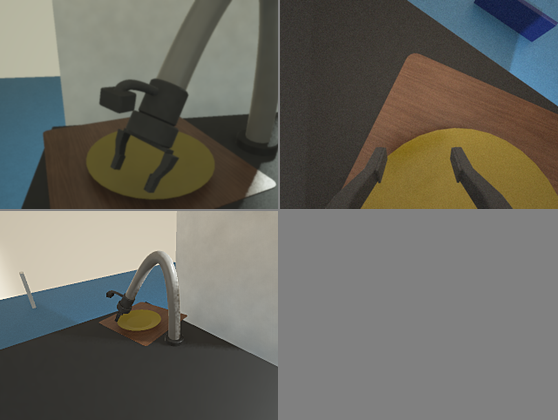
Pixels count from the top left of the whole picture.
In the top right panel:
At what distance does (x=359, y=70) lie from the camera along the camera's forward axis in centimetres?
17.8

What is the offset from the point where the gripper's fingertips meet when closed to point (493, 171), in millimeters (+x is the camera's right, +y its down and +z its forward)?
(96, 36, 34)

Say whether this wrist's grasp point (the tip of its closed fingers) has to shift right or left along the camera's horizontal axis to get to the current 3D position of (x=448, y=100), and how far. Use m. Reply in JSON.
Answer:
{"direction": "right", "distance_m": 0.043}

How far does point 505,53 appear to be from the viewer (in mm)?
1169

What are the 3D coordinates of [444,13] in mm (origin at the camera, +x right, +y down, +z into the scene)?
(253, -906, 1204)

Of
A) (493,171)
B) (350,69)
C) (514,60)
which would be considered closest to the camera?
(493,171)

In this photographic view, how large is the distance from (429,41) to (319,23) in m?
0.171

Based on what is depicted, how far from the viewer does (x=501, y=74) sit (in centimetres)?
18.6

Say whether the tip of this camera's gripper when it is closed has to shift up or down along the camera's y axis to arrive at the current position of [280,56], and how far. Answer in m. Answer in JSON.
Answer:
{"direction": "up", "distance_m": 0.120}

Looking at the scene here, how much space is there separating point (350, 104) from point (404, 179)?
0.124m

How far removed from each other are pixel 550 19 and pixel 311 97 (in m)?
1.631

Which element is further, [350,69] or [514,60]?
[514,60]

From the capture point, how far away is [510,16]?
1.130 metres

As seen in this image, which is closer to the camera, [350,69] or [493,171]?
[493,171]

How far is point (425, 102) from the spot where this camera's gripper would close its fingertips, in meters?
0.074

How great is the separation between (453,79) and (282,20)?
27.5cm

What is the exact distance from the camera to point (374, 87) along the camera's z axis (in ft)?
0.574

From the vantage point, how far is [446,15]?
120.2cm

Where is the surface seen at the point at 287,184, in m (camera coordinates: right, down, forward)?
(-0.166, 0.100, 0.152)

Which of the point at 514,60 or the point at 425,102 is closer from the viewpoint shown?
the point at 425,102

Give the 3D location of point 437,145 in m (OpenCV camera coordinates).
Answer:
(0.023, 0.052, 0.151)

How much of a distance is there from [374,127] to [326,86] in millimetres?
91

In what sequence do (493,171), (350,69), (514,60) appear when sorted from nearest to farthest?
(493,171)
(350,69)
(514,60)

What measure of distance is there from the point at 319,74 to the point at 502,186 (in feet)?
0.959

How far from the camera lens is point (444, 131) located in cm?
15.0

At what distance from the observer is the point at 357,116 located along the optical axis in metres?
0.168

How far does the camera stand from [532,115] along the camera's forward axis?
178 mm
